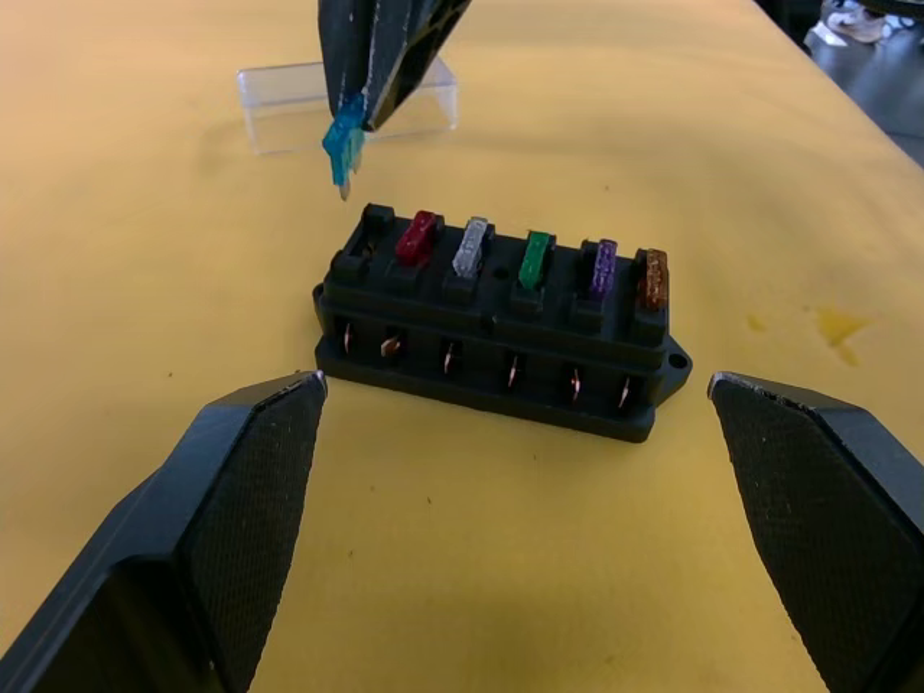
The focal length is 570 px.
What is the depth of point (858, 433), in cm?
7.0
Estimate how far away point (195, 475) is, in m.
0.064
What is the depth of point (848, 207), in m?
0.238
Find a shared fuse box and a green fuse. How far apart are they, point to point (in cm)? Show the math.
Shared fuse box: pixel (469, 316), depth ≈ 14.4 cm
Green fuse: pixel (537, 244), depth ≈ 15.2 cm
Difference in the image plane ≈ 2.7 cm
Depth difference = 15.2 - 14.4 = 0.8 cm
Total distance = sqrt(difference in the image plane^2 + depth difference^2) = sqrt(2.7^2 + 0.8^2) = 2.8 cm
